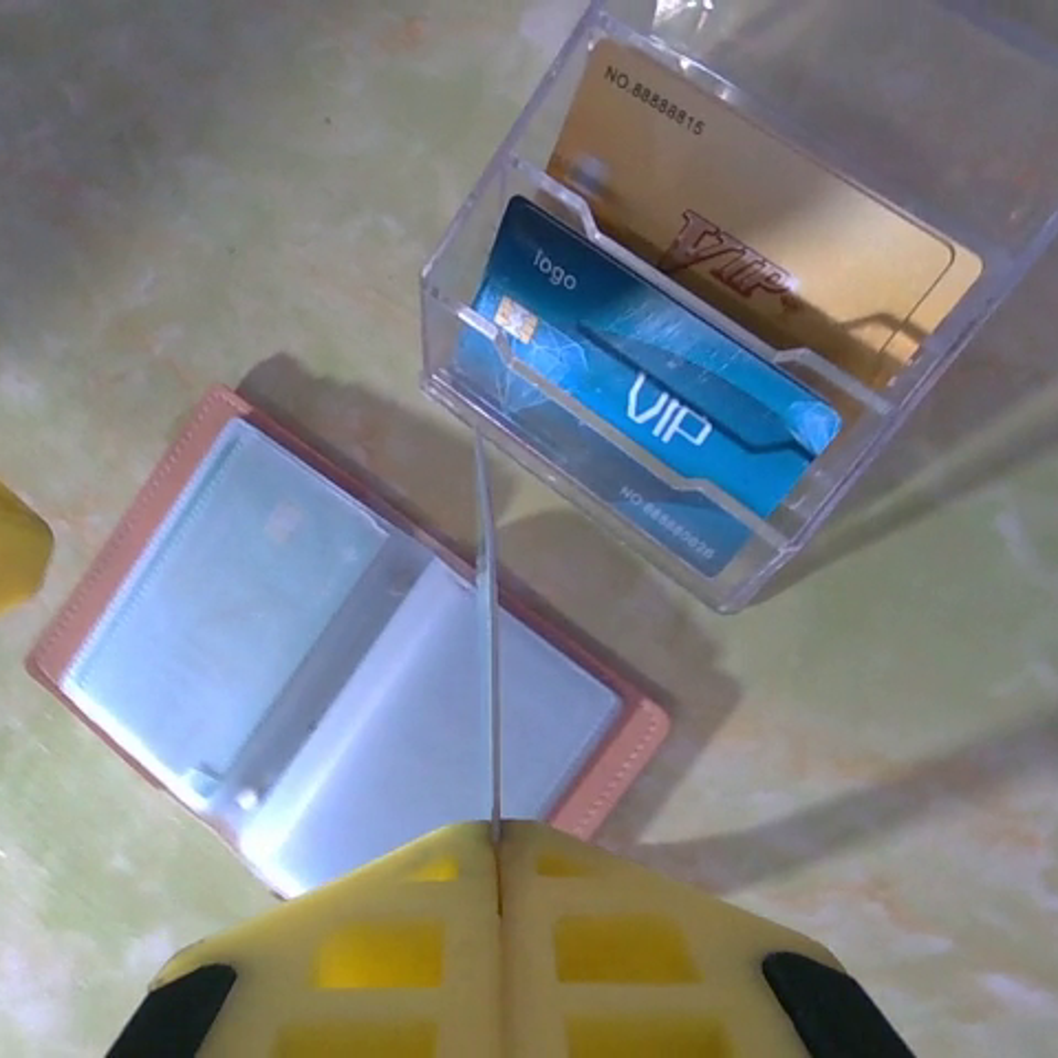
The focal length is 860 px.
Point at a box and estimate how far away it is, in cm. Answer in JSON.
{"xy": [1039, 188], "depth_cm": 21.3}
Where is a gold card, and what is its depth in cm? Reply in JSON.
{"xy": [829, 252], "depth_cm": 17.5}
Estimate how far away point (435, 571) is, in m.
0.227
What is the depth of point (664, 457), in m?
0.204
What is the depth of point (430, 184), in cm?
24.6
